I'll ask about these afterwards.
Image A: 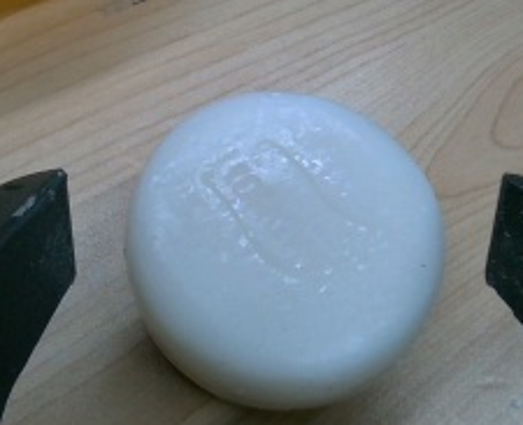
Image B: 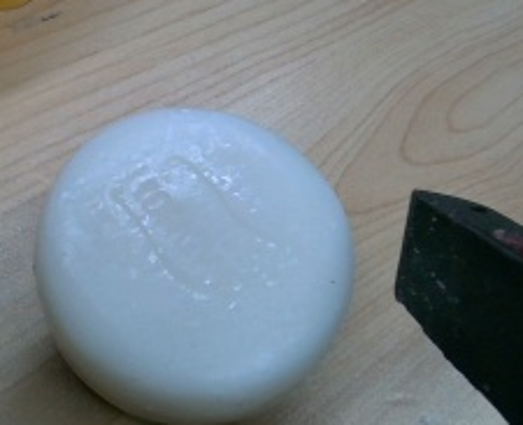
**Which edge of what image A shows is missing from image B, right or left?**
Left.

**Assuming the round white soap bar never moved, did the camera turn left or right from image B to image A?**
Left.

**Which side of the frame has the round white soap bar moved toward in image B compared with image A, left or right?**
Left.

